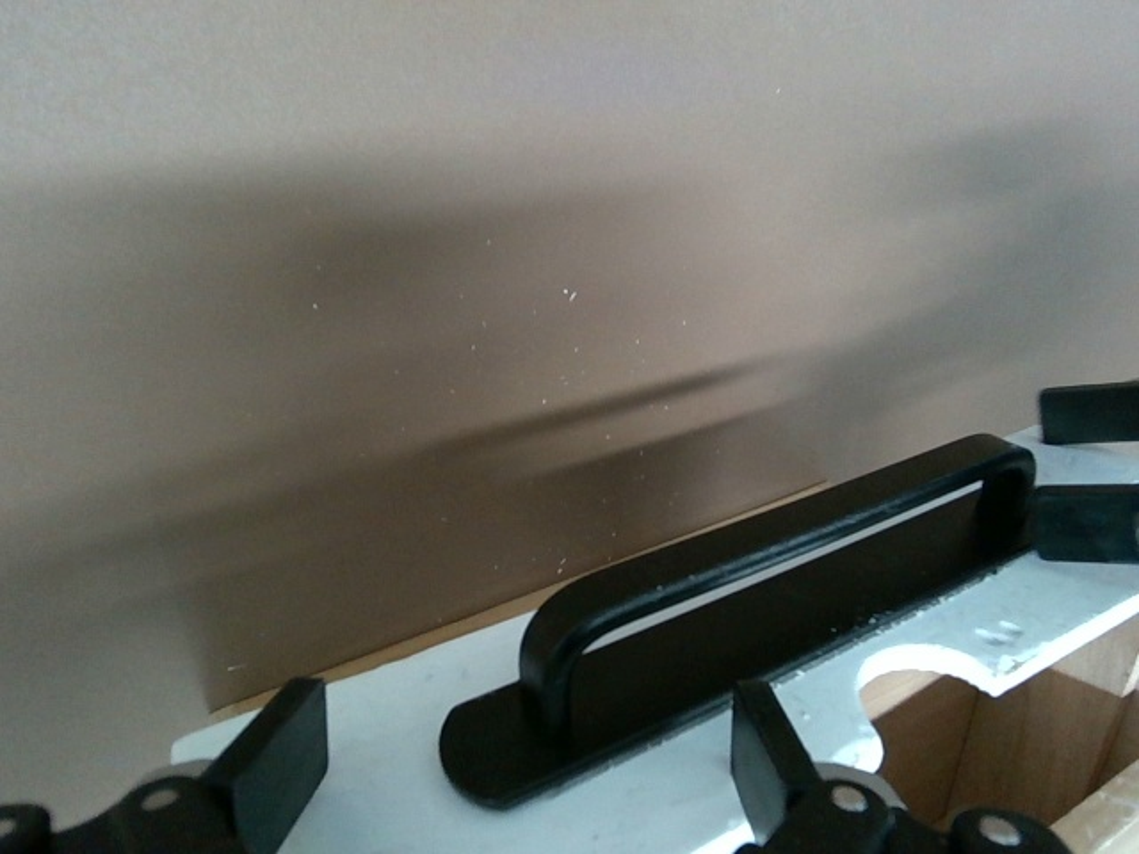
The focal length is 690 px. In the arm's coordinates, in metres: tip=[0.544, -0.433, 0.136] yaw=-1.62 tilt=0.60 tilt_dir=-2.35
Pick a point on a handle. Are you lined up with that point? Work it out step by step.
Handle: at (650, 582)
Going straight down, the gripper lands at: (531, 695)
Gap right in the picture ≈ 0.030 m
Gap up in the picture ≈ 0.025 m
Picture right, in the arm's axes = (cos(yaw), sin(yaw)) = (cos(-1.62), sin(-1.62)) = (-0.049, -0.999)
Picture up, in the arm's axes = (-sin(yaw), cos(yaw)) = (0.999, -0.049)
Move = gap right × picture right + gap up × picture up = 0.030 × (-0.049, -0.999) + 0.025 × (0.999, -0.049) = (0.024, -0.031) m
Target = tip + move = (0.544, -0.433) + (0.024, -0.031) = (0.568, -0.464) m
Distance to move = √(0.024² + (-0.031)²) = 0.039 m
Lined up (within 0.02 m)? 0.039 ≥ 0.02, so no
